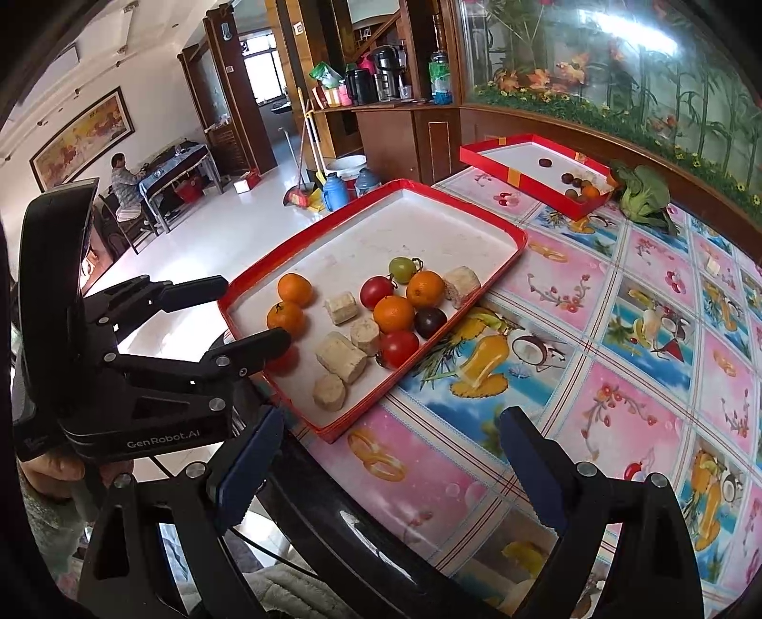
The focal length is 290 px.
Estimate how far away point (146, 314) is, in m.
0.139
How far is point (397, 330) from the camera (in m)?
0.235
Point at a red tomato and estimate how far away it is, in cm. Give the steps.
Pixel: (400, 344)
Endpoints: (380, 346), (414, 352)
Span in the image = √((414 − 380)² + (352 − 346)²) = 35 px
Physical span ≈ 2.7 cm
Depth = focal length × physical span / span in the image = 290 × 2.7 / 35 = 22.4 cm
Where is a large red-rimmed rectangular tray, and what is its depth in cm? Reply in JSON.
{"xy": [406, 218], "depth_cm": 36.6}
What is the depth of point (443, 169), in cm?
143.9
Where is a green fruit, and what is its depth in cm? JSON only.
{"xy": [403, 269], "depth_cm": 28.1}
